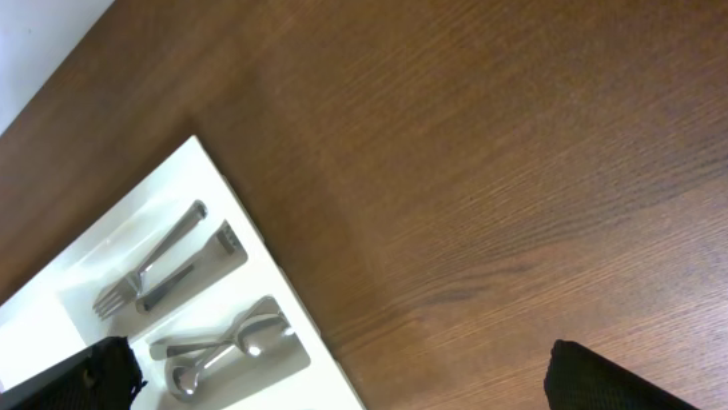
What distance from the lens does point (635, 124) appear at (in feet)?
1.014

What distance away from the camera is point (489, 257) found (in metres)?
0.352

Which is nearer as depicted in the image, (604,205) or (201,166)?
(604,205)

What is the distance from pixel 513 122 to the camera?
331mm

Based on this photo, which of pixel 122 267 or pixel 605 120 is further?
pixel 122 267

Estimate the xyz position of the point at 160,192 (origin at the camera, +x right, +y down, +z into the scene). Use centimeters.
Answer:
(-18.5, -1.1, 38.2)

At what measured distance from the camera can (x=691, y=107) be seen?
11.74 inches

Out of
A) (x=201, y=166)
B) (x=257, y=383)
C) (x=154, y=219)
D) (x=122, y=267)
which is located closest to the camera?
(x=201, y=166)

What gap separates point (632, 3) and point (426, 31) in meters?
0.138

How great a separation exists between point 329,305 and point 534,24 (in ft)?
0.931

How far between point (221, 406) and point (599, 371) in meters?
0.401

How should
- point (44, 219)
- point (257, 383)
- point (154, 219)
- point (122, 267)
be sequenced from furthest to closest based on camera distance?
point (44, 219) → point (122, 267) → point (154, 219) → point (257, 383)

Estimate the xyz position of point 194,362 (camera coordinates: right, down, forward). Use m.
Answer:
(-0.179, 0.166, 0.447)

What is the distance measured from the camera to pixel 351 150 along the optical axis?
1.221 feet

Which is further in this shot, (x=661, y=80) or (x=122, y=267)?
(x=122, y=267)

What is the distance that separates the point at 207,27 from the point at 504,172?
29.6 cm

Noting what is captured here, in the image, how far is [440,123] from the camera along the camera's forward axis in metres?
0.347

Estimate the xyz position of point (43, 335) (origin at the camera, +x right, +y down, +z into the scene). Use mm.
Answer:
(-369, 151, 474)

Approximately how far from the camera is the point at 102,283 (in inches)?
18.18

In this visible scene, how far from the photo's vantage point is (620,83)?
0.308m

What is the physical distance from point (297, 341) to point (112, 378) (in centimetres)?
33.0

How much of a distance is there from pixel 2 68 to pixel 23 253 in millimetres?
234

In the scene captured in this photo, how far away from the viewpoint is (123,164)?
1.470 ft
